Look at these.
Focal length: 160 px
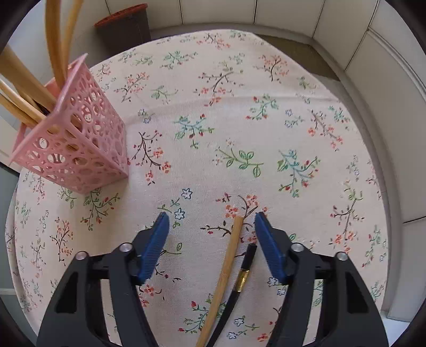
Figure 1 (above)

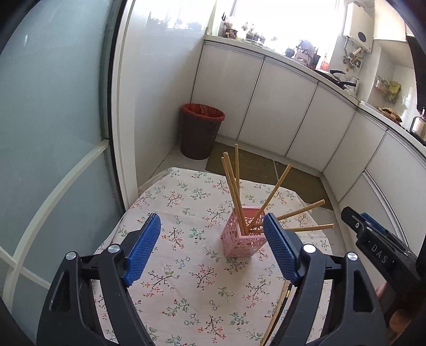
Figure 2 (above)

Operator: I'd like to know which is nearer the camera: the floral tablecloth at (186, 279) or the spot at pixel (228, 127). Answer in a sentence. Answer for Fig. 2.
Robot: Of the spot at pixel (228, 127) and the floral tablecloth at (186, 279), the one nearer the lens is the floral tablecloth at (186, 279).
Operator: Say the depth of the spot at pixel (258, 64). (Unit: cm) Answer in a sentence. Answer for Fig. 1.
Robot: The spot at pixel (258, 64) appears at a camera distance of 20 cm.
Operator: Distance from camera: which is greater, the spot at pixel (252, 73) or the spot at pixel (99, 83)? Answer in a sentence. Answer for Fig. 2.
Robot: Depth comparison of the spot at pixel (252, 73) and the spot at pixel (99, 83): the farther is the spot at pixel (252, 73).
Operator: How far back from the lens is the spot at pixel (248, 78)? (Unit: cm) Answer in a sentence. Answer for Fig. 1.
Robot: In camera coordinates, the spot at pixel (248, 78) has a depth of 19 cm.
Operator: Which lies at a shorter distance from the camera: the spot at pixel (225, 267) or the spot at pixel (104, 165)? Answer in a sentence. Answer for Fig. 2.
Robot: In the depth comparison of the spot at pixel (225, 267) and the spot at pixel (104, 165), the closer one is the spot at pixel (104, 165).
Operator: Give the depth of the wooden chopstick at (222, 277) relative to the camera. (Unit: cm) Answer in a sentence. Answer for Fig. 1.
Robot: Seen from the camera, the wooden chopstick at (222, 277) lies at a depth of 11 cm.
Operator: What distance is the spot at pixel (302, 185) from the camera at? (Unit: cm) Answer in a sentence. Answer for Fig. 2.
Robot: Measured from the camera, the spot at pixel (302, 185) is 111 cm away.
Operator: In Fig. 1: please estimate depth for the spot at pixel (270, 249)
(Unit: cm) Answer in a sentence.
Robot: The estimated depth of the spot at pixel (270, 249) from the camera is 8 cm.
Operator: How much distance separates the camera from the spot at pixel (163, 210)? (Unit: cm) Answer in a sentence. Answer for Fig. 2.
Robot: The scene depth at the spot at pixel (163, 210) is 40 cm.
